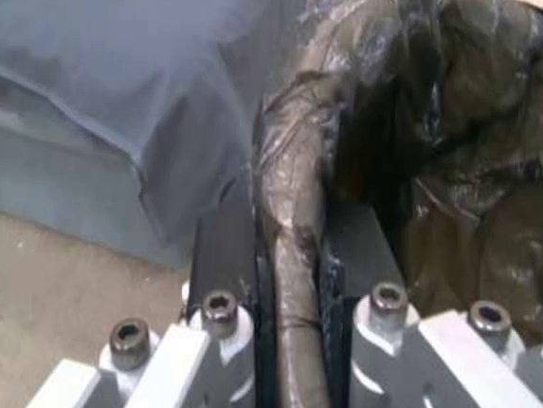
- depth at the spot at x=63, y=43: 55 cm
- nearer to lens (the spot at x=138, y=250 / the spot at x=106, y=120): the spot at x=106, y=120
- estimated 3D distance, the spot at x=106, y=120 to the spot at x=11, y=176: 32 cm
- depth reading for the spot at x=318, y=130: 14 cm
